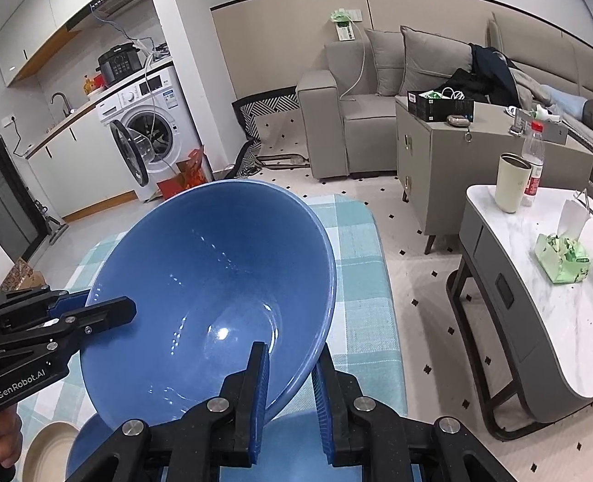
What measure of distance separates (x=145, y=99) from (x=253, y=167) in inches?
33.36

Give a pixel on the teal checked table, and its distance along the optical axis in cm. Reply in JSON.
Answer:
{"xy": [362, 286], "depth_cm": 35.6}

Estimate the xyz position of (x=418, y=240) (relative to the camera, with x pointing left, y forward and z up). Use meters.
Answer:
(-0.480, 1.034, 0.012)

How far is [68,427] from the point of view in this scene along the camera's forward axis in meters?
0.204

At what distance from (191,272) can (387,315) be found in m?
0.229

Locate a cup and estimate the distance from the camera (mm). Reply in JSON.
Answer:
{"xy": [511, 190], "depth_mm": 509}

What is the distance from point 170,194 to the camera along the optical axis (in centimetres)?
147.8

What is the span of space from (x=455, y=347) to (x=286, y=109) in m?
1.872

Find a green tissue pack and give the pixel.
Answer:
(562, 259)

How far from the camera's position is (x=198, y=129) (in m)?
1.551

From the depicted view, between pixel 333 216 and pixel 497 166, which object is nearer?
pixel 333 216

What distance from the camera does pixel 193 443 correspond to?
0.176ft

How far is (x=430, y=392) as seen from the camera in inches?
23.46

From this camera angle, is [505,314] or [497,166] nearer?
[505,314]

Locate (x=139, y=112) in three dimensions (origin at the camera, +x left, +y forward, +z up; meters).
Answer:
(0.936, 1.398, 0.823)

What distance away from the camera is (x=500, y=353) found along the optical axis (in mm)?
614

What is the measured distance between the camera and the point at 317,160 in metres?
1.412

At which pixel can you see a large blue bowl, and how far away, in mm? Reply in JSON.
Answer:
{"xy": [211, 286], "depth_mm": 209}

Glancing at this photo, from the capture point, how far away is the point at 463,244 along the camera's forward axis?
26.98 inches

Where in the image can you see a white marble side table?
[573, 332]

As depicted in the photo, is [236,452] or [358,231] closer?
[236,452]

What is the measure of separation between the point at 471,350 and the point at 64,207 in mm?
3149

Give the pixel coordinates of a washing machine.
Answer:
(152, 135)
